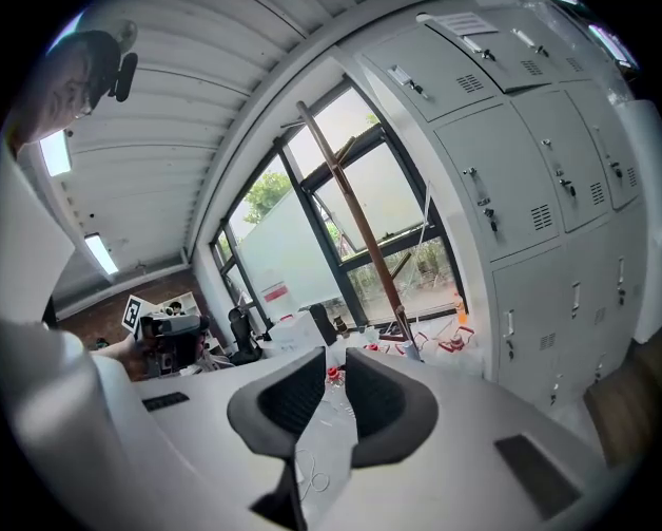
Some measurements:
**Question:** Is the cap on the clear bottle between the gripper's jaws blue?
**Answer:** No, the cap is red.

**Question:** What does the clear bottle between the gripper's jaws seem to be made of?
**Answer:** It seems to be made of clear plastic.

**Question:** Assess if point (269, 262) is at a larger distance from the camera than point (218, 279). Return a boolean.
**Answer:** false

**Question:** In this photo, does point (254, 240) lie less than 500 centimeters from the point the shot was taken from? Return a boolean.
**Answer:** true

**Question:** Work out how far point (378, 194) is from the camera's viewpoint. [cm] Leave out the unit.
**Answer:** 143

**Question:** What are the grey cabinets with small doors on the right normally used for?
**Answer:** Storing belongings securely

**Question:** distance camera the spot @ (412, 352)
[cm] Leave out the unit.
**Answer:** 46

